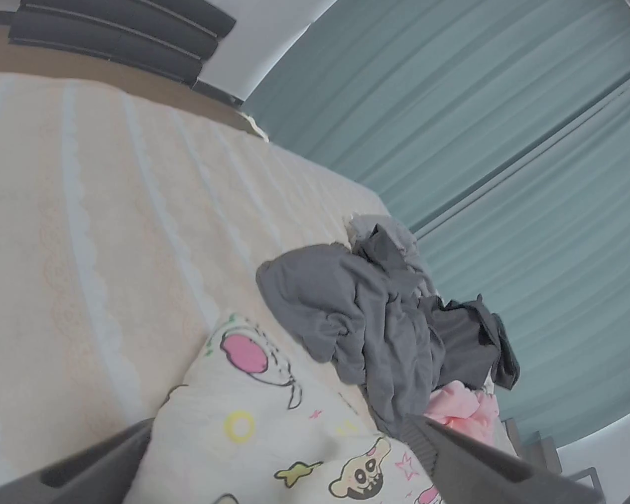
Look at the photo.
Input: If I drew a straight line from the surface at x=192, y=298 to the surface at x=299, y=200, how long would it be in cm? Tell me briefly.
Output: That's roughly 33.5 cm.
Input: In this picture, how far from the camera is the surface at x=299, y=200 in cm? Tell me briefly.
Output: 48.2 cm from the camera.
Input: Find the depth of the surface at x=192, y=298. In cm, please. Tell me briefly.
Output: The depth is 18.0 cm.
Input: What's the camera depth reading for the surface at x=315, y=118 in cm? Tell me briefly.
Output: I'd estimate 169.5 cm.
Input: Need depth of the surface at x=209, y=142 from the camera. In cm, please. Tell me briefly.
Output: Looks like 35.9 cm.
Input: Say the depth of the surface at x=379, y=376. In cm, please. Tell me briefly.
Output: Close to 26.1 cm.
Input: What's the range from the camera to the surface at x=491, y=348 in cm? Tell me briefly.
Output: 34.0 cm from the camera.
